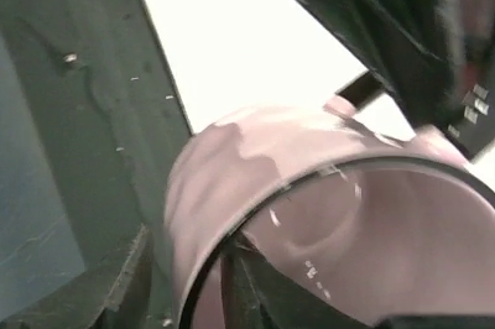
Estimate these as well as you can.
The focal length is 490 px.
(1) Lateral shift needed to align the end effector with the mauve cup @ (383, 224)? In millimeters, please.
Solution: 67 mm right, roughly.
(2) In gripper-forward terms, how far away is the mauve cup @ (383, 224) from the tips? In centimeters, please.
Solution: Around 1.1 cm to go.
